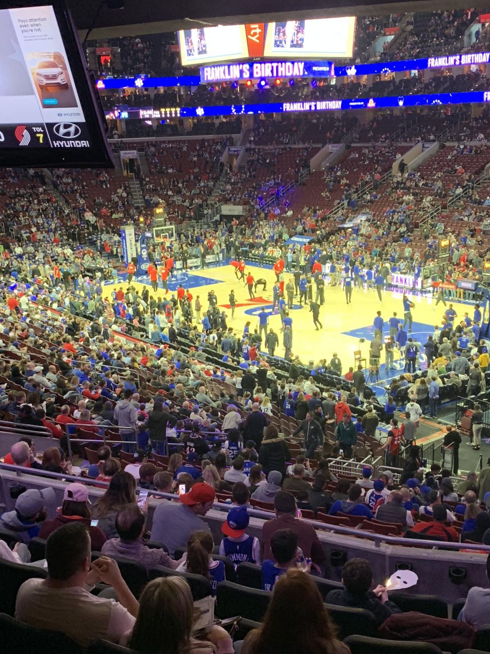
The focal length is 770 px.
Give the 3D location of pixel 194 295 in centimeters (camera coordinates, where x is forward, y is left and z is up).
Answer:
(3071, 201, 122)

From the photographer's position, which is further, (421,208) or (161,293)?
(421,208)

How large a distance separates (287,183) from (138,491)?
39.6 metres

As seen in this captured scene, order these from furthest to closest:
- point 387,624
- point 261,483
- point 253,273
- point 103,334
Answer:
point 253,273, point 103,334, point 261,483, point 387,624

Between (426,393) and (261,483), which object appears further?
(426,393)

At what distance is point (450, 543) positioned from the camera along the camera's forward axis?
5.70m

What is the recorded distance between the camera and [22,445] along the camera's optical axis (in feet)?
25.0

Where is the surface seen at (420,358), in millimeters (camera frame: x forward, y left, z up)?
(19697, -4482, -825)

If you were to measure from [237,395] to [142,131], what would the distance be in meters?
39.0

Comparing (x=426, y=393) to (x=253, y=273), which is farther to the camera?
(x=253, y=273)

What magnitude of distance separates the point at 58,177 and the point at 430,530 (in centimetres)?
4530

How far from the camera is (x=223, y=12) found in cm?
492

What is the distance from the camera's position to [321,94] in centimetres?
4579

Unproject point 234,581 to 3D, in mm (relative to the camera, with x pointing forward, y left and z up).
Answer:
(4859, 68, -1634)

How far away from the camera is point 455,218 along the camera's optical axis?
34.5 meters

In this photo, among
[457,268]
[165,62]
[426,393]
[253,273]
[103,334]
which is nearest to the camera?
[426,393]

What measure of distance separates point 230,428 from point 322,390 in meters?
5.69

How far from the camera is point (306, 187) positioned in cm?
4425

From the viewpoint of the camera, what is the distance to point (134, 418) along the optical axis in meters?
11.9

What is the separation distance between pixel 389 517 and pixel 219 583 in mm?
3654

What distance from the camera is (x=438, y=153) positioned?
135 feet

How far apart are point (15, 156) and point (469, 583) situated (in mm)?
4649

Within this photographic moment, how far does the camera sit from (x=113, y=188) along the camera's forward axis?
47.2 m
